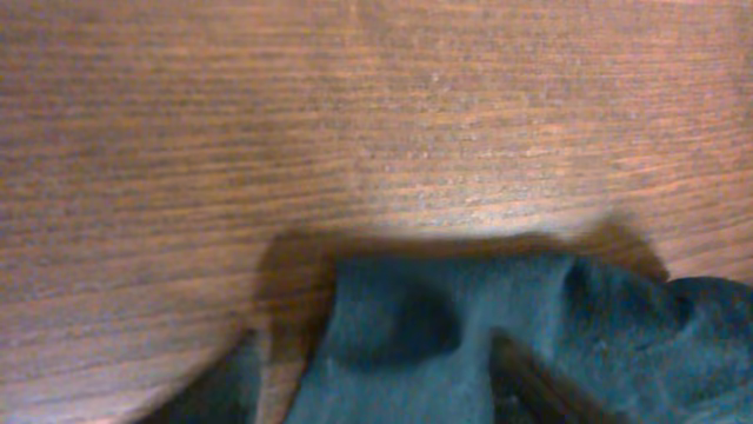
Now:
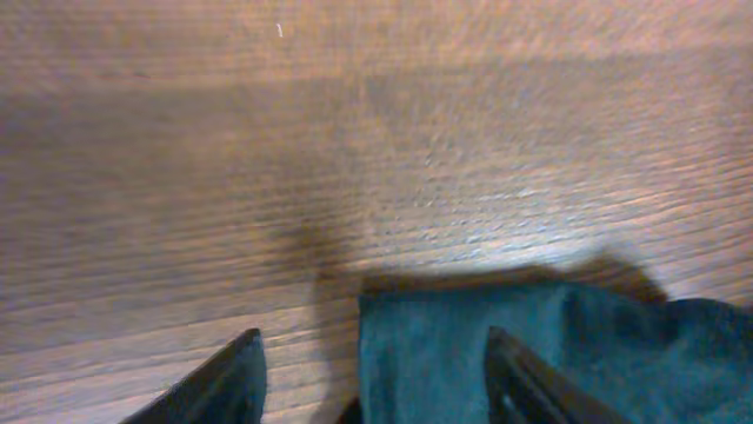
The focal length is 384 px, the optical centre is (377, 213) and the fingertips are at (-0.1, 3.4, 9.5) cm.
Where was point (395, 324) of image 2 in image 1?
[378, 296]
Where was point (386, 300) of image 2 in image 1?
[368, 268]
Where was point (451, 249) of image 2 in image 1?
[446, 211]
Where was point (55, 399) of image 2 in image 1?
out of view
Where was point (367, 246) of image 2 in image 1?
[350, 202]
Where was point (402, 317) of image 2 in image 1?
[387, 287]
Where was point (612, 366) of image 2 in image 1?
[615, 347]
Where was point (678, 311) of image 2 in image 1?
[690, 290]
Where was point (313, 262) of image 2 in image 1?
[283, 217]
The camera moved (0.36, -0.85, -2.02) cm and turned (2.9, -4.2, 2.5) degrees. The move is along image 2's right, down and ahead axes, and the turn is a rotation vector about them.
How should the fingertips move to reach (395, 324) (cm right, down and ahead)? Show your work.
In image 1: (378, 296)
Lens distortion: small
Without the rotation = (378, 296) rotated by (-2.9, 4.2, -2.5) degrees = (411, 316)
Shift in x = 411 - 395 = 16 px
Pixels from centre = 411 - 377 = 34 px
Depth = (focal length × move right - pixels from centre × move ahead) / shift = (384 × 0.36 - 34 × (-2.02)) / 16 = (138.24 - (-68.68)) / 16 = 206.92 / 16 = 12.9 cm
Right of the camera = (x - centre x) × depth / focal length = (395 - 377) × 12.9 / 384 = 0.6 cm
Down from the camera = (y - centre y) × depth / focal length = (324 - 213) × 12.9 / 384 = 3.7 cm
From the fingertips = (right, down, depth) - fingertips = (0.6, 3.7, 12.9) - (-0.1, 3.4, 9.5) = (0.7, 0.3, 3.4) cm
Between the fingers? no
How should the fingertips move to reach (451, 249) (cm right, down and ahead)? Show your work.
In image 1: (446, 211)
Lens distortion: small
Without the rotation = (446, 211) rotated by (-2.9, 4.2, -2.5) degrees = (476, 227)
Shift in x = 476 - 451 = 25 px
Pixels from centre = 476 - 377 = 99 px
Depth = (focal length × move right - pixels from centre × move ahead) / shift = (384 × 0.36 - 99 × (-2.02)) / 25 = (138.24 - (-199.98)) / 25 = 338.22 / 25 = 13.5 cm
Right of the camera = (x - centre x) × depth / focal length = (451 - 377) × 13.5 / 384 = 2.6 cm
Down from the camera = (y - centre y) × depth / focal length = (249 - 213) × 13.5 / 384 = 1.3 cm
From the fingertips = (right, down, depth) - fingertips = (2.6, 1.3, 13.5) - (-0.1, 3.4, 9.5) = (2.7, -2.1, 4.0) cm
Between the fingers? no
